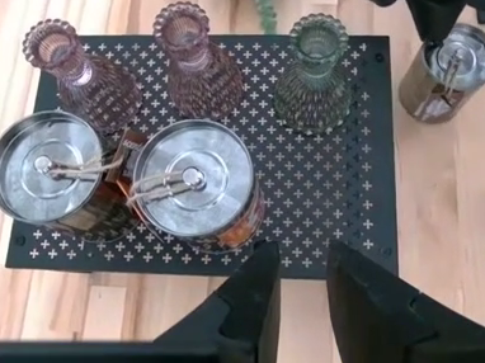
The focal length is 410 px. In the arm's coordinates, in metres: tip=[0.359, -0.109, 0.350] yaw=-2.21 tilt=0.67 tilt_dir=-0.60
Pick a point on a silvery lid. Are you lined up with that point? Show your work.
Silvery lid: at (51, 138)
Spot straight below the gripper: (288, 314)
Offset right in the image ≈ -0.158 m
Offset up in the image ≈ 0.104 m
Image right, in the arm's axes = (cos(yaw), sin(yaw)) = (cos(-2.21), sin(-2.21)) = (-0.597, -0.803)
Image up, in the arm's axes = (-sin(yaw), cos(yaw)) = (0.803, -0.597)
Move = offset right × image right + offset up × image up = -0.158 × (-0.597, -0.803) + 0.104 × (0.803, -0.597) = (0.178, 0.065) m
New position = tip + move = (0.359, -0.109) + (0.178, 0.065) = (0.537, -0.044) m
Distance to move = √(0.178² + 0.065²) = 0.189 m
Lined up (within 0.02 m)? 0.189 ≥ 0.02, so no
